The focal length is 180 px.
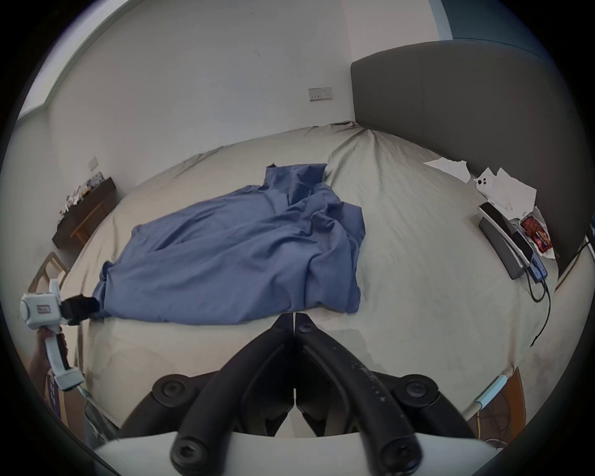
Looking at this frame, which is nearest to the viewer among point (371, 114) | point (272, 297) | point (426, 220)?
point (272, 297)

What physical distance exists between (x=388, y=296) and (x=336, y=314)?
0.069 meters

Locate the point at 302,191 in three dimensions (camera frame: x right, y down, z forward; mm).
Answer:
(10, -101, 367)

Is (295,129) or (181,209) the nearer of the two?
(181,209)

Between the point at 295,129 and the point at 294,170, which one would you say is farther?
the point at 295,129

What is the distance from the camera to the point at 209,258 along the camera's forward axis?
0.262m

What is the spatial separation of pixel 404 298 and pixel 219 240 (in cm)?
28.9

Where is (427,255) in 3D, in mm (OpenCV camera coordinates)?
(197, 26, 219)

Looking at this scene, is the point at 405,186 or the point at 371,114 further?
the point at 371,114

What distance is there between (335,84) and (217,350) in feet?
5.010

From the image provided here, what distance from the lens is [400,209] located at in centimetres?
30.4

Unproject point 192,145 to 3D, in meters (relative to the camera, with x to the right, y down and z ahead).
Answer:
(-0.807, -0.711, 1.070)

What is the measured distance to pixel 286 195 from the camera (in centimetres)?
36.9

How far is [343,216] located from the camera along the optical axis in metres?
0.279

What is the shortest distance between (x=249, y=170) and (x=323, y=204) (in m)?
0.400

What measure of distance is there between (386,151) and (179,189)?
0.845 metres

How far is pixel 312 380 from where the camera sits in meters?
0.069

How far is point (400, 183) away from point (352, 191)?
13.5cm

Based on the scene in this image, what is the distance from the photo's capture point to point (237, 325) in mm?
195

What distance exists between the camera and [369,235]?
27.0 centimetres

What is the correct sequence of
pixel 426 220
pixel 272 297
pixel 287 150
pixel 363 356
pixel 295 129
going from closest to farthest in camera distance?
pixel 363 356 < pixel 272 297 < pixel 426 220 < pixel 287 150 < pixel 295 129

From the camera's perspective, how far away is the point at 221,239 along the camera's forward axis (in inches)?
11.07

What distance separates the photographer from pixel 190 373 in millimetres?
147
